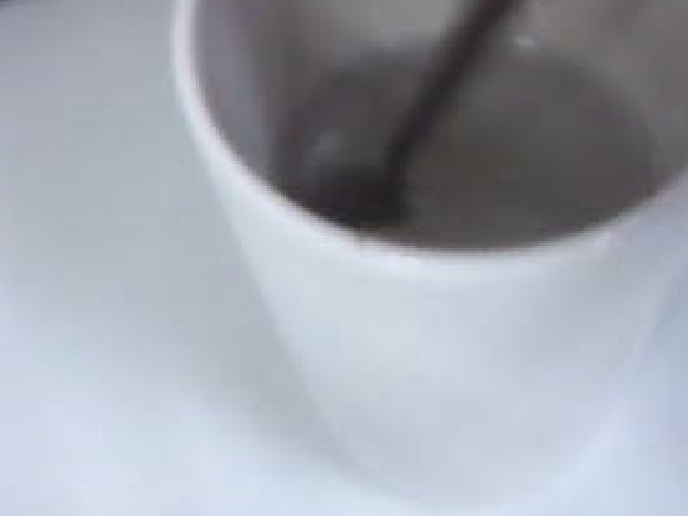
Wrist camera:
(1) Given the spot at (x=348, y=492) and the spot at (x=304, y=100), return the one farther from the camera.
Solution: The spot at (x=348, y=492)
(2) I want to know how far the spot at (x=368, y=328) is from the camera. No need to be exact.
Solution: 168 millimetres
(3) the spot at (x=659, y=45) vs the spot at (x=574, y=281), which is further away
Solution: The spot at (x=659, y=45)
(4) What distance is the spot at (x=1, y=224) from the camera at? No need to be exact.
Solution: 299 millimetres
(5) Distance of the spot at (x=137, y=172) from the lens? No need to be exact.
Solution: 303 millimetres
